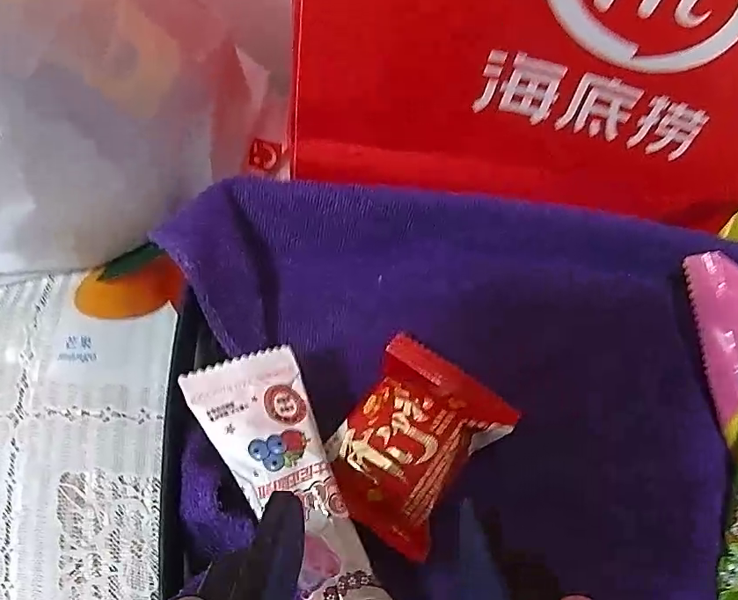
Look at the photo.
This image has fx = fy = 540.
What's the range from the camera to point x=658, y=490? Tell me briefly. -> 19.5 cm, roughly.
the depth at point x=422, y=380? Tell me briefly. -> Depth: 19.2 cm.
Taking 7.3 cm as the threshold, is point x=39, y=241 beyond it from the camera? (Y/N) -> Y
